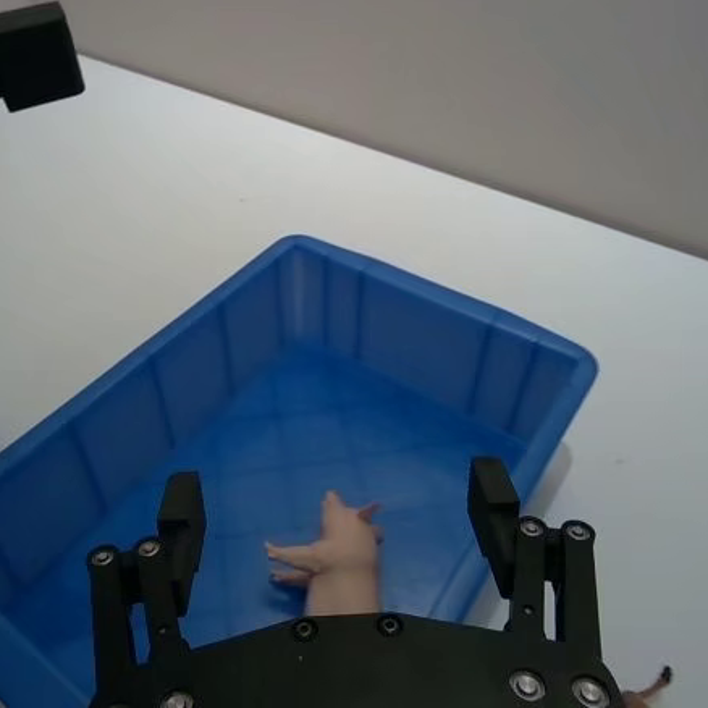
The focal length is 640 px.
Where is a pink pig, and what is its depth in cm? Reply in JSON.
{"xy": [337, 566], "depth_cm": 25.9}
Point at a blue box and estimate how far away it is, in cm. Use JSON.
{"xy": [328, 369], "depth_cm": 38.0}
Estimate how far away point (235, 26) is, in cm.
62.5
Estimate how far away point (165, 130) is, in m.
0.63
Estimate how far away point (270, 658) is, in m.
0.11
